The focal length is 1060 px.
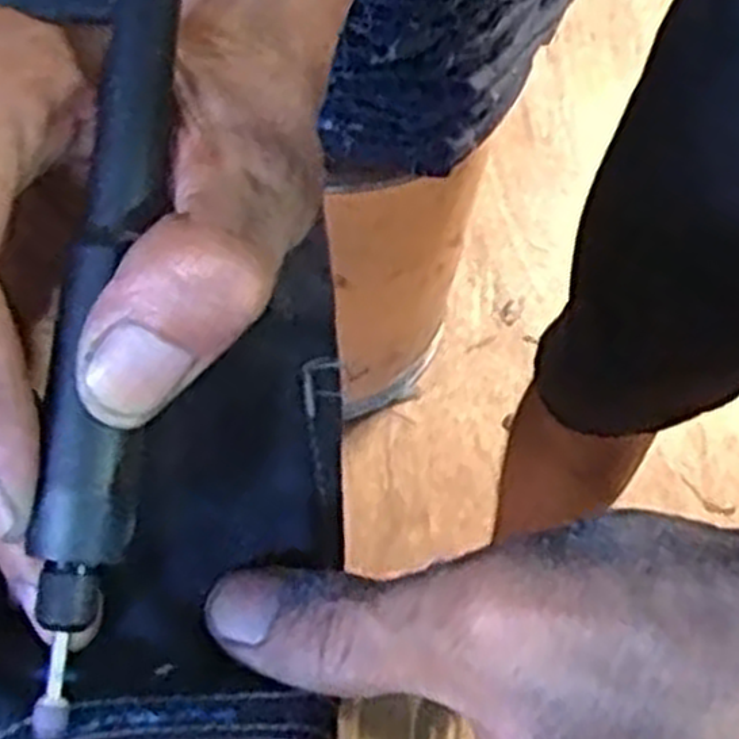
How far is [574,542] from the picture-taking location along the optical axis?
183 mm

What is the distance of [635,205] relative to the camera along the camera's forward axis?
0.63 m

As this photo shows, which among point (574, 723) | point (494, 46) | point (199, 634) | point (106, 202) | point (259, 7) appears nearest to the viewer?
point (574, 723)

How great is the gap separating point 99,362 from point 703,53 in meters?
0.46

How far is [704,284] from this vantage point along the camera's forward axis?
0.60 meters

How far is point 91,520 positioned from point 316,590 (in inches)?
1.87

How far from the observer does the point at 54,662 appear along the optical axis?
0.19m

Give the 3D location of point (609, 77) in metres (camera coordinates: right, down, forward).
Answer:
(0.410, -0.500, 1.784)

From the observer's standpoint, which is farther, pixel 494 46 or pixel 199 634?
pixel 494 46

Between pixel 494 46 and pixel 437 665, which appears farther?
pixel 494 46

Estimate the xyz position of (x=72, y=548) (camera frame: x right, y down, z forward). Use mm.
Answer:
(-51, 30, 184)

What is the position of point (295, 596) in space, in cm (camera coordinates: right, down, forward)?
(-1.5, 4.3, 21.1)

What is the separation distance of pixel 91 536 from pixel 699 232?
0.48 m

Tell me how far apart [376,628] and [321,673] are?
0.02 m

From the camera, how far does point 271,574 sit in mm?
219

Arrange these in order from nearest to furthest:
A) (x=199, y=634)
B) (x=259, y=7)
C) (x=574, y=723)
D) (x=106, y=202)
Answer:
1. (x=574, y=723)
2. (x=106, y=202)
3. (x=199, y=634)
4. (x=259, y=7)

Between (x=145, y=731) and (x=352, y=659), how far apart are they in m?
0.04

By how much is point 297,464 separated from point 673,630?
0.10 m

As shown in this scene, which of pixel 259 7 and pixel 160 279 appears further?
pixel 259 7

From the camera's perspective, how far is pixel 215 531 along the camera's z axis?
0.765 ft

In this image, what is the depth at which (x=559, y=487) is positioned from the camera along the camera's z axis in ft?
2.95

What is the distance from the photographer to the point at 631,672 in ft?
0.56

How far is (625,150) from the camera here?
634 mm
